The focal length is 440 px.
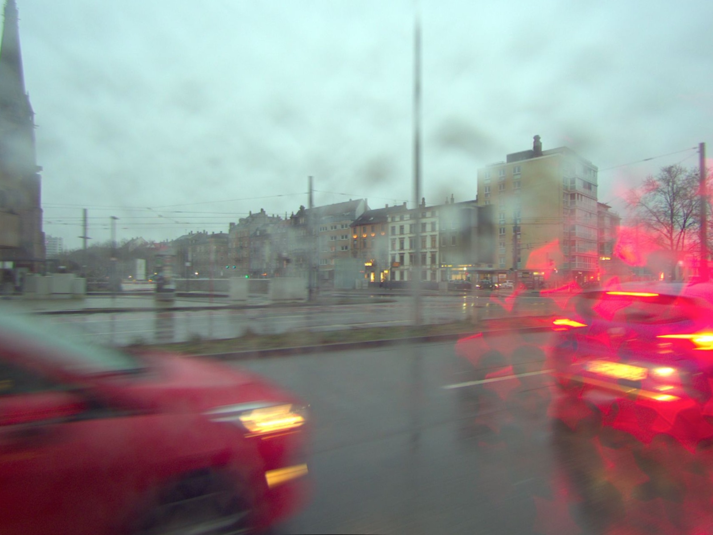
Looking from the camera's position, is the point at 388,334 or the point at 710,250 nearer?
the point at 388,334

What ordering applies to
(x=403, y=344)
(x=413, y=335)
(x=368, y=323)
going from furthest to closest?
(x=368, y=323)
(x=413, y=335)
(x=403, y=344)

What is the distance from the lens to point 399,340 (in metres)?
9.14

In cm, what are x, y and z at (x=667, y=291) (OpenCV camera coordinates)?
(312, 23, 456)

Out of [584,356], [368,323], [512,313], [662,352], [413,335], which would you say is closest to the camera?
[662,352]

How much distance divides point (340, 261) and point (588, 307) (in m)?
56.9

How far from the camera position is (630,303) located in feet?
15.3

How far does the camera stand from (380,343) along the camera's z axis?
8.84m

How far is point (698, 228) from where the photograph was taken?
20064 mm

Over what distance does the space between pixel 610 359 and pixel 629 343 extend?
24 centimetres

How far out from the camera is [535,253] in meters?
81.0

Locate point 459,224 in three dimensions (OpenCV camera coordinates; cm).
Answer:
(303, -123, 1318)

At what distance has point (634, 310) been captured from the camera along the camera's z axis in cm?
461

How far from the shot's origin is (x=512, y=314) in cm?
1524

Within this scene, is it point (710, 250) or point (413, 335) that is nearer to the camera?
point (413, 335)

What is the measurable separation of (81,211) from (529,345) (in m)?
41.3

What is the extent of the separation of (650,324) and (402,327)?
22.2ft

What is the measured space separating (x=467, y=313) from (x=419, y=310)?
384cm

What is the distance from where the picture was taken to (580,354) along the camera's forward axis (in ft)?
15.7

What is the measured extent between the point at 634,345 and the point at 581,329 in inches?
20.0

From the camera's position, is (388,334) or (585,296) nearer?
(585,296)

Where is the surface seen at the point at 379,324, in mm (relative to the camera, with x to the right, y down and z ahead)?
(588, 1424, 11426)

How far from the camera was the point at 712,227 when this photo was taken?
78.5ft
